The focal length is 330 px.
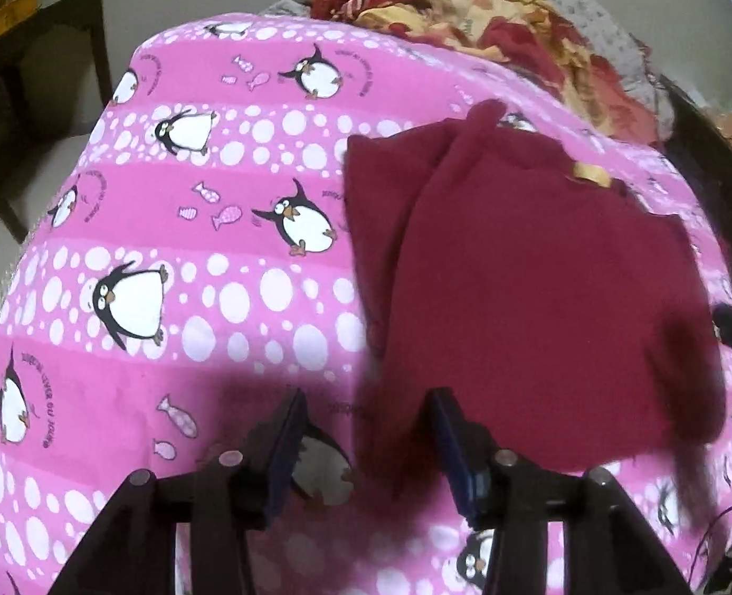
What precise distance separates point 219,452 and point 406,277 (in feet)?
0.41

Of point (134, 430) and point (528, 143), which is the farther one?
point (528, 143)

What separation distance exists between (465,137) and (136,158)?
249 millimetres

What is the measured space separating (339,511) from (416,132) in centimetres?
25.2

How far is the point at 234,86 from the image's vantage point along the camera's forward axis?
214 millimetres

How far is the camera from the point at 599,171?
0.777ft

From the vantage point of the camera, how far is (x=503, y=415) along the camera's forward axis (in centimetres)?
13.0

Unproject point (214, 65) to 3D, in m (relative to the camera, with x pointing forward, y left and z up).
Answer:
(0.207, 0.133, 0.204)

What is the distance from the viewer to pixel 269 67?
216 mm

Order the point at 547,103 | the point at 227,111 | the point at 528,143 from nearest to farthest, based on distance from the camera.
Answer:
1. the point at 227,111
2. the point at 528,143
3. the point at 547,103

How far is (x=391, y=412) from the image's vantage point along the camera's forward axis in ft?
0.43

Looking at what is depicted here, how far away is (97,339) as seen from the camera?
0.13 m

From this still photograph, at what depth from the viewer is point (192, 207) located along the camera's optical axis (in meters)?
0.18

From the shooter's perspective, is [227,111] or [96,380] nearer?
[96,380]

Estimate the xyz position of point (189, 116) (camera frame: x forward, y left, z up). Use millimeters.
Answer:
(204, 142, 147)

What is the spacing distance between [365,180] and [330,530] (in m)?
0.21

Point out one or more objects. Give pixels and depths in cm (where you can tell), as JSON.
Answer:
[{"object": "maroon garment", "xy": [522, 274], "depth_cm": 17.1}, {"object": "pink penguin-print bedsheet", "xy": [174, 189], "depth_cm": 18.3}, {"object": "crumpled red-and-yellow blanket", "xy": [506, 26]}]

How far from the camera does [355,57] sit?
0.22m
